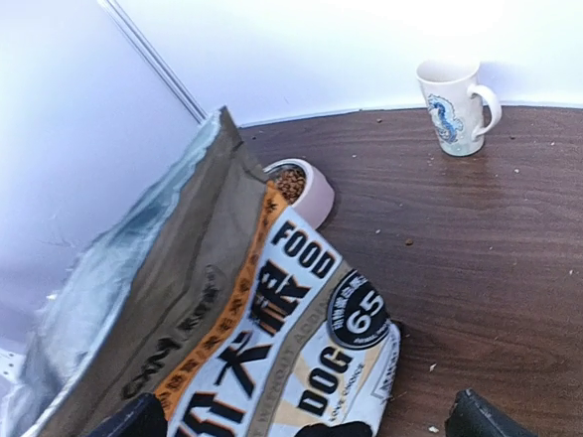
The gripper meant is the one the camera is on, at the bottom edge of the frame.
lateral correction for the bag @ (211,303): left
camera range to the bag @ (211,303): 16.2 cm
